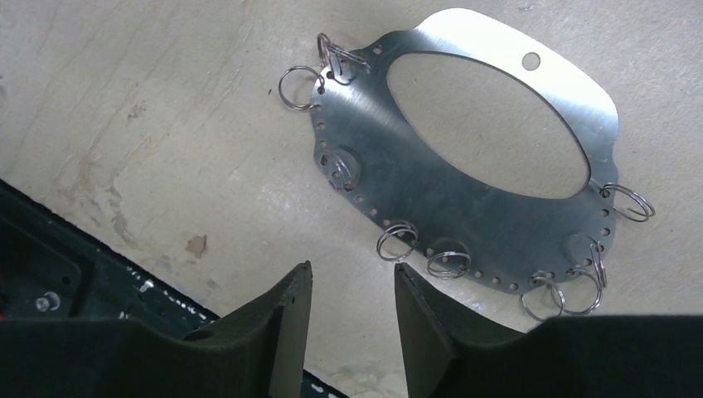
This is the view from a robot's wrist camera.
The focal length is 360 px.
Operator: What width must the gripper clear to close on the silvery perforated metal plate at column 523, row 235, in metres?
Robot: It measures about 0.113 m.
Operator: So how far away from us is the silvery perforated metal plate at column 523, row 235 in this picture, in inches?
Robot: Roughly 7.5 in from the viewpoint.
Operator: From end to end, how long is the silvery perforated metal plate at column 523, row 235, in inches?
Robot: around 6.4 in
